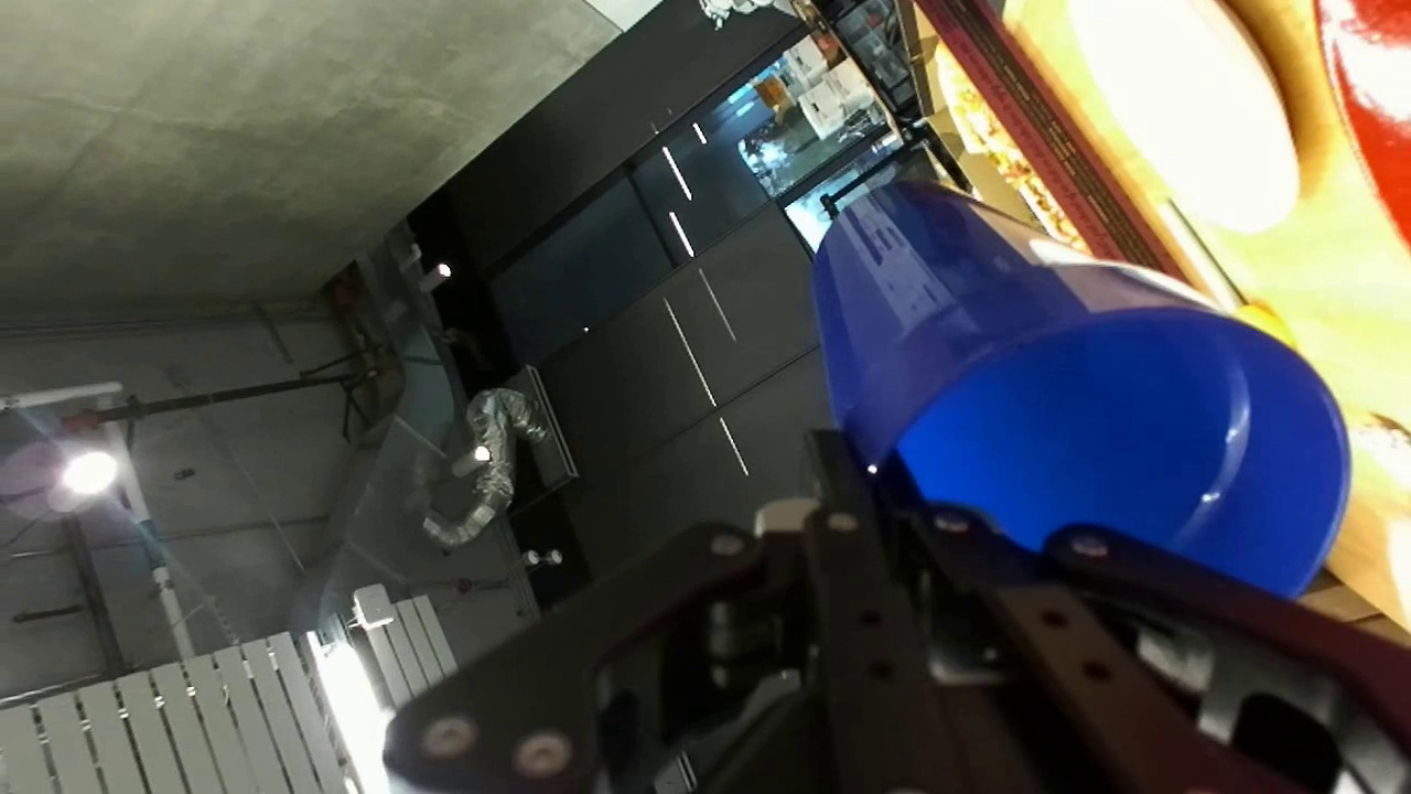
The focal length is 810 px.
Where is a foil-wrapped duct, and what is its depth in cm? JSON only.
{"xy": [502, 415], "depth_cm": 532.4}
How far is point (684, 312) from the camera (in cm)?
576.9
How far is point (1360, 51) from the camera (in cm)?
22.7
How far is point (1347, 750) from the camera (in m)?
0.09
